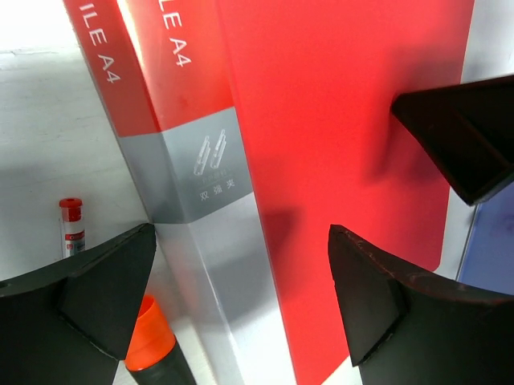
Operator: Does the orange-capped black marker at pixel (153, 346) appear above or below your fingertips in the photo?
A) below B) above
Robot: A)
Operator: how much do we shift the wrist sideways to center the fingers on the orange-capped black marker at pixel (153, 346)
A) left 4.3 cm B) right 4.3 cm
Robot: A)
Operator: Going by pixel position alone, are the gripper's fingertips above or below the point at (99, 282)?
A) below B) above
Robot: B)
